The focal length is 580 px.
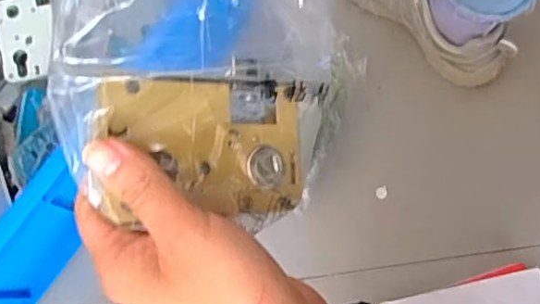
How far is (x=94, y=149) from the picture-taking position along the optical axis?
223 mm

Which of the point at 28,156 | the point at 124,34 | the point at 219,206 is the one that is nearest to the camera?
the point at 124,34

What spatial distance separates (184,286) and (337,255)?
1.436ft

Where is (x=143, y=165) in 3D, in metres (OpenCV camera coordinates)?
(-0.048, 0.005, 0.226)

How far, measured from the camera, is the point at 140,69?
0.24 m

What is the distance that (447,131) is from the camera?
0.68 m

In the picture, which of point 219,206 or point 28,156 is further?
point 28,156

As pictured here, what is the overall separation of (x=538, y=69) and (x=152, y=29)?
626mm

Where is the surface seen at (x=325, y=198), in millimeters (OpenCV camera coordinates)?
(62, 51, 635)

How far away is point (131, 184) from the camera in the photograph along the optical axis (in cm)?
22.4

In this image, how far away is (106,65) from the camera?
230 mm

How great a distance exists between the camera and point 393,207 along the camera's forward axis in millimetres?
644

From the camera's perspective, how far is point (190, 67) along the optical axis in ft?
0.81

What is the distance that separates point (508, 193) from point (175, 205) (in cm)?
53.8

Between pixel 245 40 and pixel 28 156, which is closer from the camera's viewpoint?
pixel 245 40

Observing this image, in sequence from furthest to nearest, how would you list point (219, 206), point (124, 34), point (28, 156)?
point (28, 156) → point (219, 206) → point (124, 34)

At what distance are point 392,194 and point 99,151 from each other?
1.547 feet

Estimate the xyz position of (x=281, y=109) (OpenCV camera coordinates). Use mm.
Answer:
(6, -20, 274)

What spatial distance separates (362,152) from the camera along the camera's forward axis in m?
0.66

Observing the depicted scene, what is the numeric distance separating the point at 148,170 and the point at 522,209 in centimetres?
54.4

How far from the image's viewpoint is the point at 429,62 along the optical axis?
67.6cm

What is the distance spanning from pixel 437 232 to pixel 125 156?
19.15 inches
